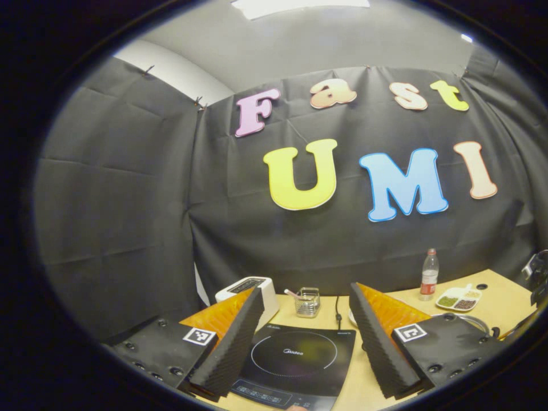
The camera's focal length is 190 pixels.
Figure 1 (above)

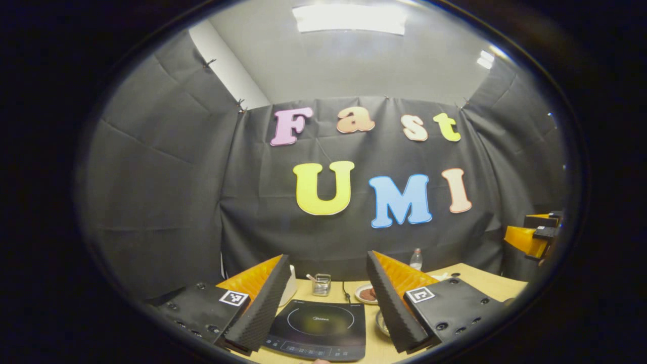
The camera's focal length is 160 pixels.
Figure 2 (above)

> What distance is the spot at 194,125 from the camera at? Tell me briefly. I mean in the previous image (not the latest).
Looks like 1184 millimetres.
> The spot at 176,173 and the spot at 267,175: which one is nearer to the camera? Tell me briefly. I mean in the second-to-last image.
That's the spot at 267,175.
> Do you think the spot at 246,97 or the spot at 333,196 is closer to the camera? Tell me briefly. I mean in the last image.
The closer one is the spot at 333,196.
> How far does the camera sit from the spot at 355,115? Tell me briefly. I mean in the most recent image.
About 1045 millimetres from the camera.
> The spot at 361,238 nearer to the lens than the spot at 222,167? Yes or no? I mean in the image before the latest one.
Yes
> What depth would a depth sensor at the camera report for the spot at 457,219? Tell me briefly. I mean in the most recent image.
Roughly 757 millimetres.
